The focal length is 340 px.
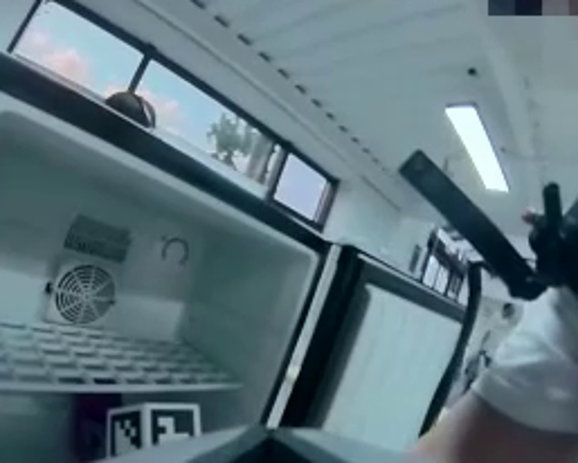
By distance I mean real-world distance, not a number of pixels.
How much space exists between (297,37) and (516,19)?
1.427m

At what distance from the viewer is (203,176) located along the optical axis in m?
0.254

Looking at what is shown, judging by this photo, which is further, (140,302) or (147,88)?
(147,88)

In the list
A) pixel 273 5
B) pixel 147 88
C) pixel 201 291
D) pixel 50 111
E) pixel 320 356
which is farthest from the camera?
pixel 147 88

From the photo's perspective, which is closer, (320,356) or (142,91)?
(320,356)

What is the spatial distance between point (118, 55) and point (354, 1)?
1.713 m

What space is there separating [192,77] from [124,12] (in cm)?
76.3

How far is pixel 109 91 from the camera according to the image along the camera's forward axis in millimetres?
2261

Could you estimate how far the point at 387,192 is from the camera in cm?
418.5

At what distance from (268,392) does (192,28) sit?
2632 millimetres

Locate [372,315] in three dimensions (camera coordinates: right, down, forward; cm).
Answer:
(10.1, 10.1, 39.6)

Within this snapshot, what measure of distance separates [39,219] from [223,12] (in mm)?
2503

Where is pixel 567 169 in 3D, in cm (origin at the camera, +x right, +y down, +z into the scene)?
(230.7, -54.9, 240.8)

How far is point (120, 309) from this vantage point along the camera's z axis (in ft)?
1.325

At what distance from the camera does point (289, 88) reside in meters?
2.957

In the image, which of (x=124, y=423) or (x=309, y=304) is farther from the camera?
(x=309, y=304)

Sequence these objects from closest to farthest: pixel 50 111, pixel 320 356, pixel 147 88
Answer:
1. pixel 50 111
2. pixel 320 356
3. pixel 147 88

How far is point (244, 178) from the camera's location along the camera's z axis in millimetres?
3248

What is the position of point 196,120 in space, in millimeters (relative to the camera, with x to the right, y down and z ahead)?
(-783, -974, 2813)

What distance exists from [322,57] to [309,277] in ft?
8.193

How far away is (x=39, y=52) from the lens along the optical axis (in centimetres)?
186.7

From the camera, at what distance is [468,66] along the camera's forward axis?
1.982m

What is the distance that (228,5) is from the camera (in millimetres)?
2162
